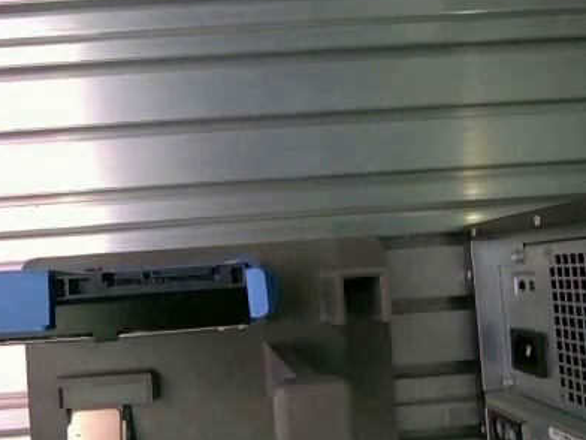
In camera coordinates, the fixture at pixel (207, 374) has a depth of 341 millimeters.
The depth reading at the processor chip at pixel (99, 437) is 321 millimeters.
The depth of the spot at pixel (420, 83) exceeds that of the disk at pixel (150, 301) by 184 millimeters.
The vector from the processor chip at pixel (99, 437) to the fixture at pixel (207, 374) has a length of 71 millimeters.
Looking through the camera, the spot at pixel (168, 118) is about 361 millimeters away.
